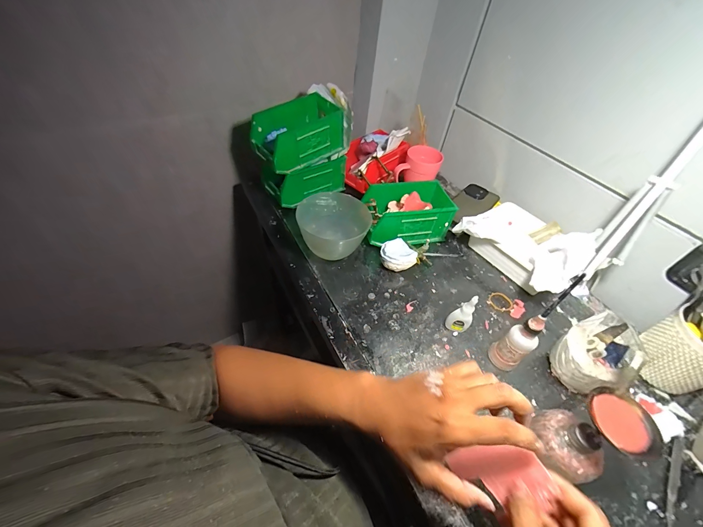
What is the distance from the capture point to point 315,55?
73.8 centimetres

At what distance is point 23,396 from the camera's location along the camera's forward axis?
0.632 feet

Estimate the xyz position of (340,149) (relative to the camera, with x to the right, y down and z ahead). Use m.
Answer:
(-0.023, -0.238, 0.626)

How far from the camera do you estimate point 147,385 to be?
0.930 feet

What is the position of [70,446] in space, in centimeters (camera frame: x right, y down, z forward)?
(-18.2, 11.9, 19.4)

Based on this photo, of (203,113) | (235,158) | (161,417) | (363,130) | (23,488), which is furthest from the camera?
(363,130)

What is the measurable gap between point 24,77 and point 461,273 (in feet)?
2.560

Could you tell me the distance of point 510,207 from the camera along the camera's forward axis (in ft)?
2.079

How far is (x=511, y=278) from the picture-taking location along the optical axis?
0.565 meters

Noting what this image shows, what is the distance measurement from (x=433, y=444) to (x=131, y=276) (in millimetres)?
877

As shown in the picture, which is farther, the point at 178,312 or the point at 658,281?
the point at 178,312

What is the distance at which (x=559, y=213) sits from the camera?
0.620 meters

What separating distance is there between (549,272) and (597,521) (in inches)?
13.31

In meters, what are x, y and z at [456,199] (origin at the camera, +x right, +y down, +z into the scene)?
(0.238, -0.145, 0.678)

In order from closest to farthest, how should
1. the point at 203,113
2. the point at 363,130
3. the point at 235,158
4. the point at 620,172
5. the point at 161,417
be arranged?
1. the point at 161,417
2. the point at 620,172
3. the point at 203,113
4. the point at 235,158
5. the point at 363,130

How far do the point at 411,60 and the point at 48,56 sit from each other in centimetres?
66.9

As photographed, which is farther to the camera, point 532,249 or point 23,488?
point 532,249

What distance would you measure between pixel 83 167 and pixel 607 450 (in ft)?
3.340

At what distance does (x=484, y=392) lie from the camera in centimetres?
27.4

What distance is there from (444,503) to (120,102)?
0.772 meters

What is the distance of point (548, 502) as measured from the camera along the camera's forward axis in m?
0.264

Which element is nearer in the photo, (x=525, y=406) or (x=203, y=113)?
(x=525, y=406)

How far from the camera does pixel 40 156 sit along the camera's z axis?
0.582 metres
